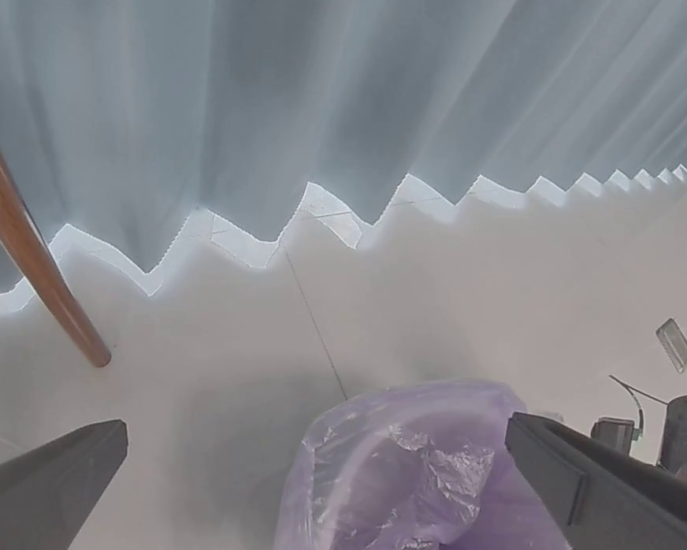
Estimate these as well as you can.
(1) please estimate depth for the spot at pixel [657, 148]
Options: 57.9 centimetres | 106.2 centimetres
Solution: 106.2 centimetres
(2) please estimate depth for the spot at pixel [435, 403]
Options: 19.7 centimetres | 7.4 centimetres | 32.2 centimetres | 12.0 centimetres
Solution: 32.2 centimetres
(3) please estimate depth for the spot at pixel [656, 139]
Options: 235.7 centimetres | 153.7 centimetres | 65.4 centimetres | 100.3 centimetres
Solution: 100.3 centimetres
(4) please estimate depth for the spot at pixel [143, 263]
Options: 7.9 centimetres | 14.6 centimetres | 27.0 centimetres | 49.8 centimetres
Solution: 49.8 centimetres
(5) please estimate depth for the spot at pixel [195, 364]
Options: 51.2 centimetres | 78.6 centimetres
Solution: 51.2 centimetres
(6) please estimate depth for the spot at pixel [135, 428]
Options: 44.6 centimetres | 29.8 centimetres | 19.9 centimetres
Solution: 44.6 centimetres
